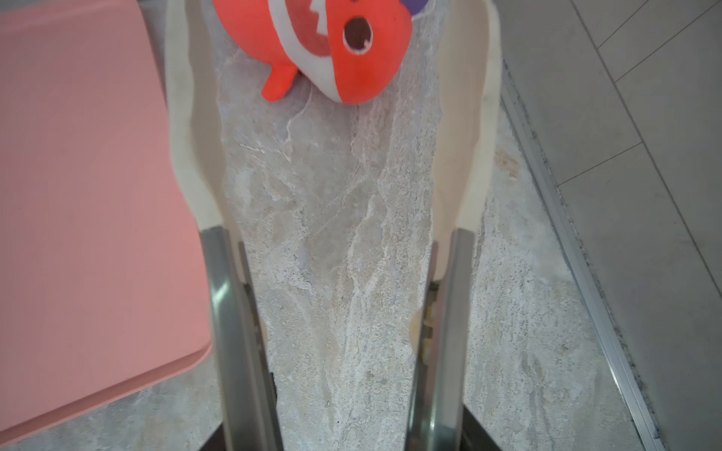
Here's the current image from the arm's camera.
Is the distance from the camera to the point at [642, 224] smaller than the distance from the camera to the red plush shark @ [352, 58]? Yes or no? no
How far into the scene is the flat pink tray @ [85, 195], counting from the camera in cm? Roughly 23.4 centimetres from the viewpoint.
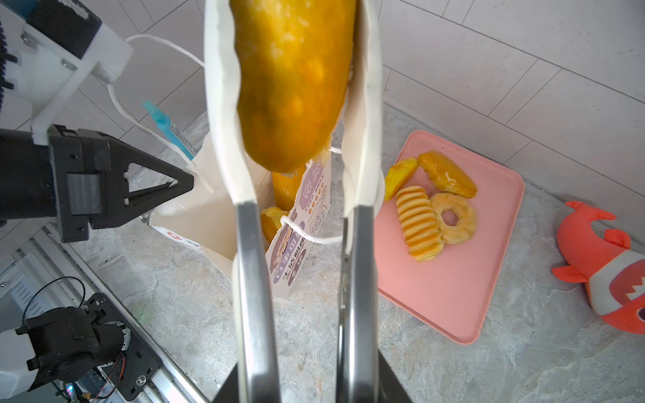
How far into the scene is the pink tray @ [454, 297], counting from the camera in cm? Roughly 43.5 centimetres from the viewpoint.
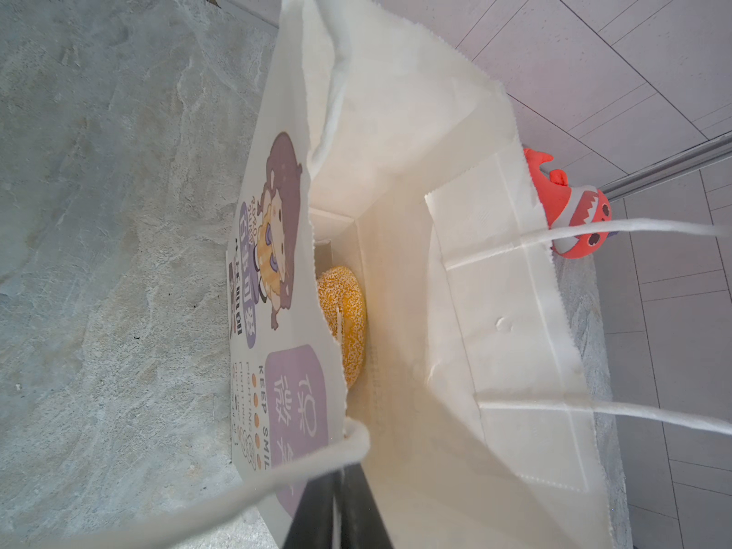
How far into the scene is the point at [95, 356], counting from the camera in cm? Roughly 25.2 centimetres from the viewpoint.
